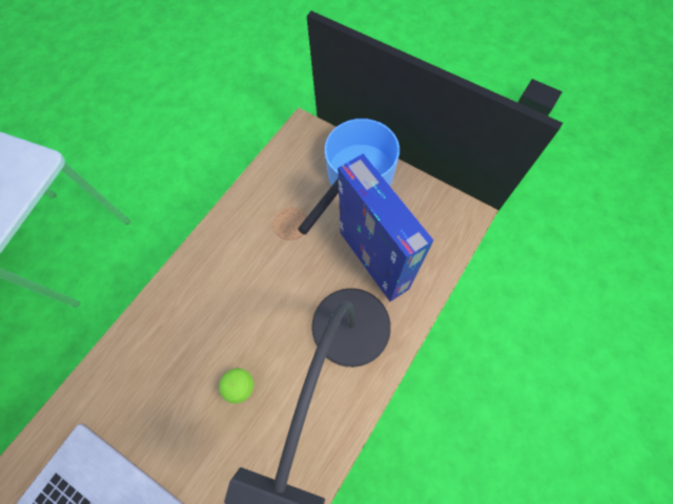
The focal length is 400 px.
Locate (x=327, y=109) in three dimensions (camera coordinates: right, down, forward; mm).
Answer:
(-26, -417, 1182)

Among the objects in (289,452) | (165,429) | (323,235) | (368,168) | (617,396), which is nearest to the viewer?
(289,452)

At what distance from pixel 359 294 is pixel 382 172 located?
324mm

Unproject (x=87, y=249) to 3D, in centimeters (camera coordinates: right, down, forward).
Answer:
(-103.0, -1.1, 167.3)

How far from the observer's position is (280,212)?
970 mm

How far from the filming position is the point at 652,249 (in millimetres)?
1608

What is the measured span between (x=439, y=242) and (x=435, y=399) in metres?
0.74

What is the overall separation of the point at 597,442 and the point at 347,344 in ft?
3.60

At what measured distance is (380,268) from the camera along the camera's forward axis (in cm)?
80.4

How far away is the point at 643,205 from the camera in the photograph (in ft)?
5.52

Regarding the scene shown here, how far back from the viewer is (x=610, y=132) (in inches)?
71.65

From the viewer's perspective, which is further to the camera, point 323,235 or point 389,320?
point 323,235

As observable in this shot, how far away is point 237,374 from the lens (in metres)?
0.78

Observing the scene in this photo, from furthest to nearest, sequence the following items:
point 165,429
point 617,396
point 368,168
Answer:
point 617,396
point 165,429
point 368,168

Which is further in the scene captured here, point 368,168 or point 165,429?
point 165,429

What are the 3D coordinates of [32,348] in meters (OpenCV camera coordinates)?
(-1.150, 0.364, 1.527)

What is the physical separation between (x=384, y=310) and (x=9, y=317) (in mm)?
1553

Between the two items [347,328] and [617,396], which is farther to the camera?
[617,396]

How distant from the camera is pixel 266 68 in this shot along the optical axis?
2.02 metres

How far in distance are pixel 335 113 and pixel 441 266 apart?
0.56m

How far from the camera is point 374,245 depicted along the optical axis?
749 mm

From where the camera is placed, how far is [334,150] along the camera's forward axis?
1.01 meters

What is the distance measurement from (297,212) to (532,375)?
1.07 metres
